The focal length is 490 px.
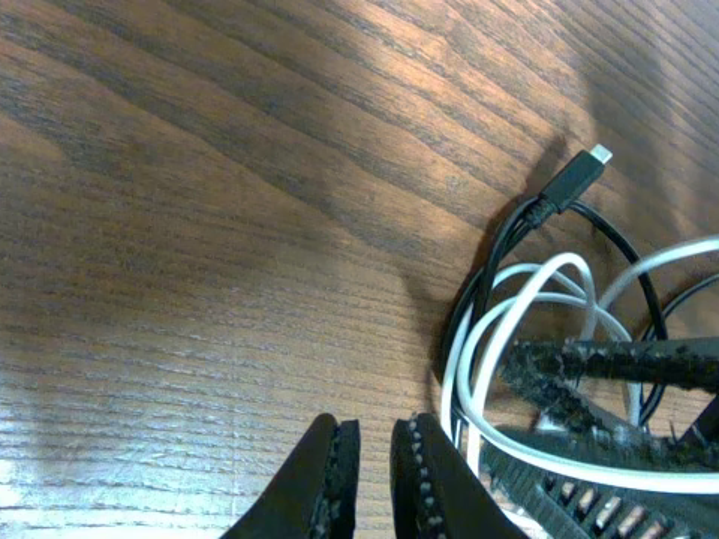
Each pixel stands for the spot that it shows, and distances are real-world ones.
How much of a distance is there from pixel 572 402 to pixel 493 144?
88 millimetres

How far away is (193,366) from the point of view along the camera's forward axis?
128 millimetres

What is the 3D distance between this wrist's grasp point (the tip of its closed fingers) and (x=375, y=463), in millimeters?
65

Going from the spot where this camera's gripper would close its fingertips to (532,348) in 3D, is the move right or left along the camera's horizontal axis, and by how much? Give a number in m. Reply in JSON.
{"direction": "right", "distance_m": 0.050}

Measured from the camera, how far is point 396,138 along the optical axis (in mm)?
149

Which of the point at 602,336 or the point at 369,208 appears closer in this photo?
the point at 369,208

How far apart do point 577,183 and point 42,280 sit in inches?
6.37

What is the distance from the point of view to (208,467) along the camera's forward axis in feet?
0.43

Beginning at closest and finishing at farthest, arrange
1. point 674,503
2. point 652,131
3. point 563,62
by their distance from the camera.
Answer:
point 674,503 < point 563,62 < point 652,131

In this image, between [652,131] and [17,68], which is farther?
[652,131]

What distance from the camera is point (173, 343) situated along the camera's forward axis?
0.411ft

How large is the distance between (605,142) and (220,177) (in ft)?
0.49

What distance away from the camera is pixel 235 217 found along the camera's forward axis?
0.13 metres

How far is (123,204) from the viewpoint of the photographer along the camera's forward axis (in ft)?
0.39

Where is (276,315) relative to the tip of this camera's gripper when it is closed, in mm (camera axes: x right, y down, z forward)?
(-25, -21, 41)

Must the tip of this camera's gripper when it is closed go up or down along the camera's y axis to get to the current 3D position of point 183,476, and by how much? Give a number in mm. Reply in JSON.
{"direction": "down", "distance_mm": 21}

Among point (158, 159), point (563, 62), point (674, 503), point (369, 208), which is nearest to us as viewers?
point (674, 503)

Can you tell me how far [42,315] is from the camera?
113mm

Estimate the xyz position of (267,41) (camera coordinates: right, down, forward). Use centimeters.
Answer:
(-2.4, -6.1, 13.0)

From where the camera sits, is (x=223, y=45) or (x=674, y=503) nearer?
(x=674, y=503)

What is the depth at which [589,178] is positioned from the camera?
0.17 meters

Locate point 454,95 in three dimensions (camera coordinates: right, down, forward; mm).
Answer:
(31, -57, 157)

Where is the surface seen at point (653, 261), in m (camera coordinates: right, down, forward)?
(0.126, -0.004, 0.203)

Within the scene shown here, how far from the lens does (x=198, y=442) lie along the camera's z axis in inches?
5.10

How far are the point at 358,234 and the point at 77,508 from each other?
10.0 centimetres

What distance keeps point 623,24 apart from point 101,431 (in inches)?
9.04

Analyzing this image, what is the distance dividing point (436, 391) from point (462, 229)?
5.5 cm
